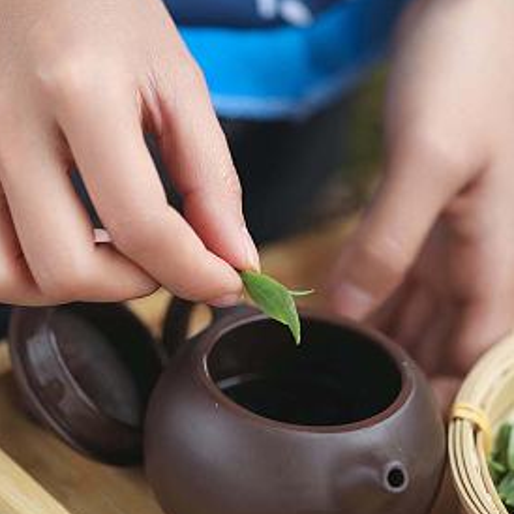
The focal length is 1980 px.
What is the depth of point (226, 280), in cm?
56.0
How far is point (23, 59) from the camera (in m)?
0.564
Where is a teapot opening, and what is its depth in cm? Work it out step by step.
Pixel: (304, 372)
Edges: (207, 361), (402, 385)
Span in pixels = sqrt((402 - 207)**2 + (385 - 361)**2) = 196 px
Physical span ~ 6.2 cm
Distance from the camera = focal length * physical span / span in pixels = 1980 * 6.2 / 196 = 62.6 cm
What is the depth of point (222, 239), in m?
0.564
